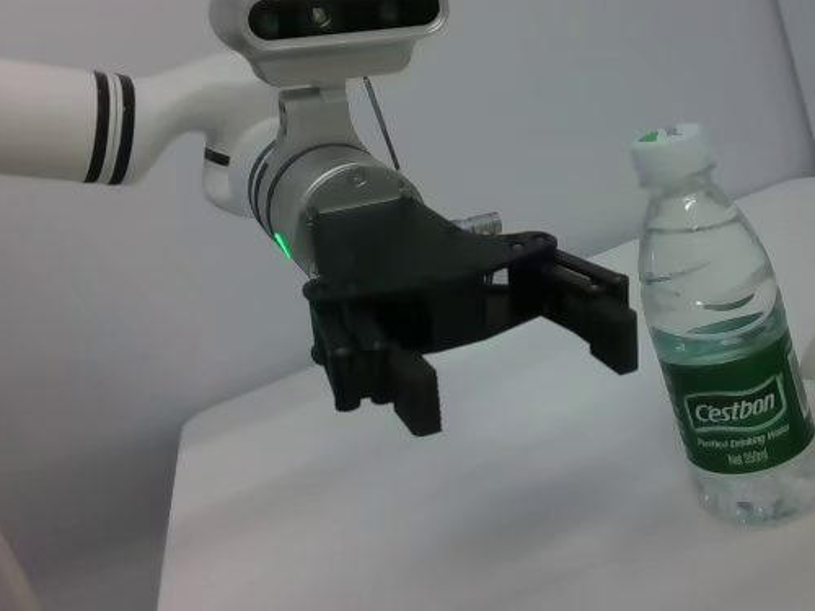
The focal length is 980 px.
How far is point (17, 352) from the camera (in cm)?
78.4
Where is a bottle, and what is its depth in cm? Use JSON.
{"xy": [713, 302], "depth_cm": 41.2}
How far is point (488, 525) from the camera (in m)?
0.509
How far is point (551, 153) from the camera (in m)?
0.888
